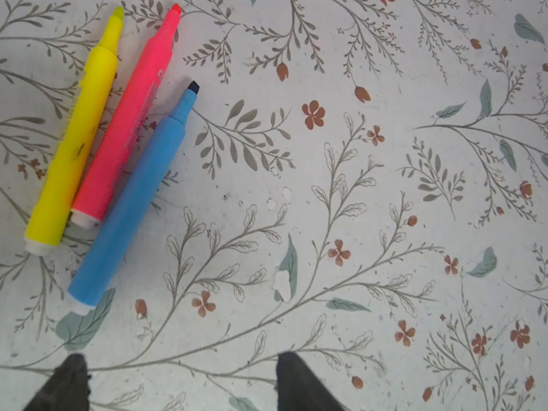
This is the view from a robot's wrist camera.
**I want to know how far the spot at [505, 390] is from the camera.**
That's 26.2 centimeters.

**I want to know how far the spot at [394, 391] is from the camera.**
That's 22.2 centimeters.

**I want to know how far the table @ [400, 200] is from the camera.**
That's 23.6 centimeters.

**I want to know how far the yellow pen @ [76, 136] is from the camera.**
That's 13.1 centimeters.

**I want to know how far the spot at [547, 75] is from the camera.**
That's 31.1 centimeters.

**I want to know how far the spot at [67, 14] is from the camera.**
That's 14.4 centimeters.

